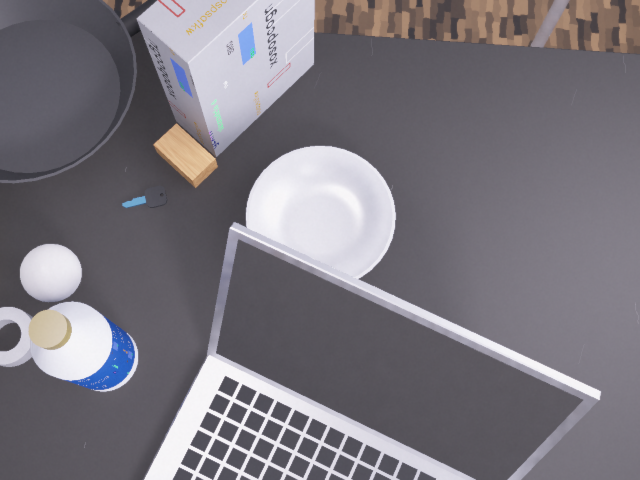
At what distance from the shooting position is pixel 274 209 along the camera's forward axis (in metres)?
0.802

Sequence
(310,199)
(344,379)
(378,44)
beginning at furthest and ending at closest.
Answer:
1. (378,44)
2. (310,199)
3. (344,379)

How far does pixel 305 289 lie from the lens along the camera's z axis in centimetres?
62.8

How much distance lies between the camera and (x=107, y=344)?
65.1 centimetres

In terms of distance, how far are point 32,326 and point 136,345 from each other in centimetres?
18.2

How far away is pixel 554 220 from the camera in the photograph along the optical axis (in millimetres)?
813

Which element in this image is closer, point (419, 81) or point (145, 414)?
point (145, 414)

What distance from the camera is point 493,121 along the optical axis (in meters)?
0.844

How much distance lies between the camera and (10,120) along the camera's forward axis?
2.730 feet

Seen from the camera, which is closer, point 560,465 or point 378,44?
point 560,465

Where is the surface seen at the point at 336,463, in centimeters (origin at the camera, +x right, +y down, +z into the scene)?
(1.6, 21.2, 72.8)

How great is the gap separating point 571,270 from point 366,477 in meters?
0.300

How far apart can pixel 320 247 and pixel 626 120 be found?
37.0cm

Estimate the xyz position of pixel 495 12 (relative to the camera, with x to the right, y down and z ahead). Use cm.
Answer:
(42.2, -54.7, 184.0)

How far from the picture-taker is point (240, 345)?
721 mm

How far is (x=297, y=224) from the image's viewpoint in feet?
2.636

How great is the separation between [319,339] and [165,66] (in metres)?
0.282
